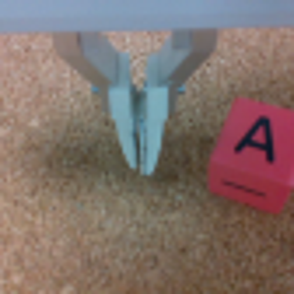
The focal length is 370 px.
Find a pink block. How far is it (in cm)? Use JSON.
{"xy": [250, 162], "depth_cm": 15.4}
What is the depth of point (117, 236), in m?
0.180
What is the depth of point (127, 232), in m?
0.180
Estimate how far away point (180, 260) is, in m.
0.171
